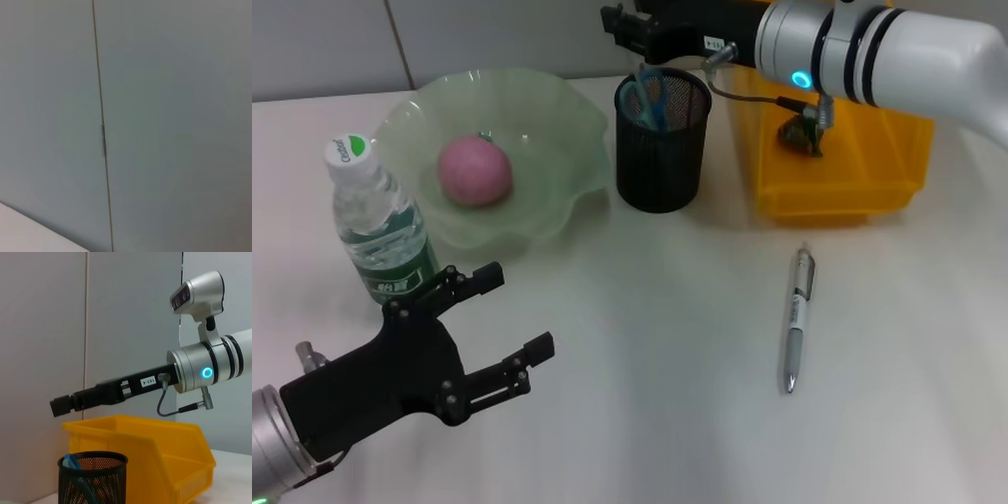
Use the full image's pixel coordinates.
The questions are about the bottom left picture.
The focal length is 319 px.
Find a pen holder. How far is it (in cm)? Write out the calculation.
Pixel: (92, 478)
Edge pixels: (59, 477), (126, 477)
Size in the image = 126 − 59 = 67 px
True size ≈ 7.6 cm
Depth = focal length × true size ÷ size in the image = 319 × 7.6 ÷ 67 = 36.2 cm
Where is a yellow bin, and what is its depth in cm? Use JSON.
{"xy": [158, 451], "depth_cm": 43.6}
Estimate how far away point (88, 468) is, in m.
0.43
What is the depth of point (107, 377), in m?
0.67
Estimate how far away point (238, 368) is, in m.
0.42
